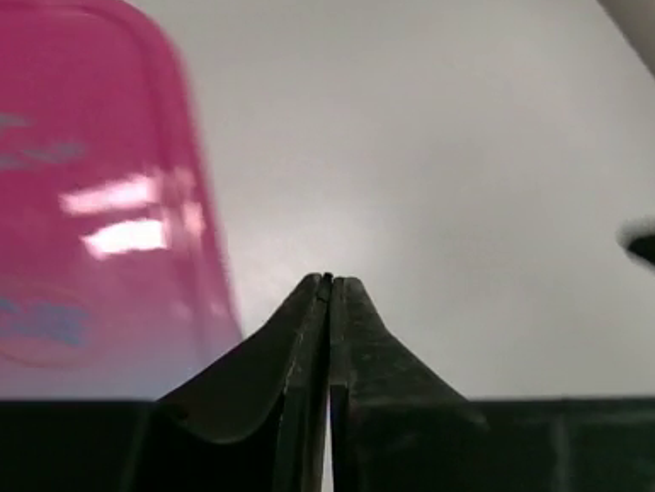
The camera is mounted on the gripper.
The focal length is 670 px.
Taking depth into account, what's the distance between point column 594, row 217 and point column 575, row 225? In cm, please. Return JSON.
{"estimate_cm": 3.0}

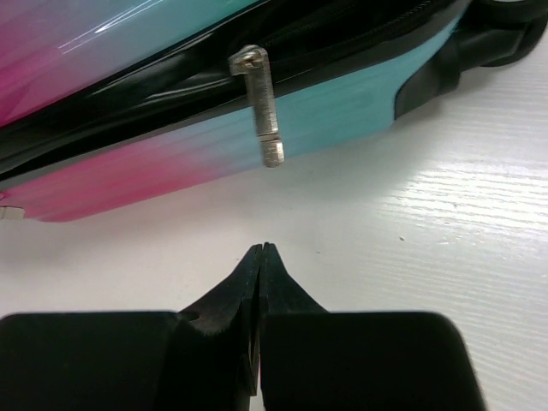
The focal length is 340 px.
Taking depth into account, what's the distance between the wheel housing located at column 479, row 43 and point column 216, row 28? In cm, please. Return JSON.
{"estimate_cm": 14.8}

